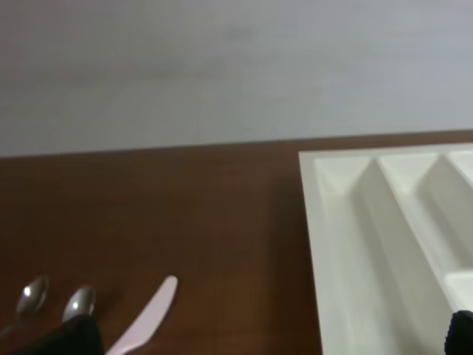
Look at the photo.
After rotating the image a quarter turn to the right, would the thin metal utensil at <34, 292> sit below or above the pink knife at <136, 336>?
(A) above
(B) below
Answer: (A)
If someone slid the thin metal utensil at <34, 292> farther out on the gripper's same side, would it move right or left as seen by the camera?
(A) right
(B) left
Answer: (B)
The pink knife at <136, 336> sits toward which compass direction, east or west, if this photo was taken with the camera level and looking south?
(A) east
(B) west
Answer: (A)
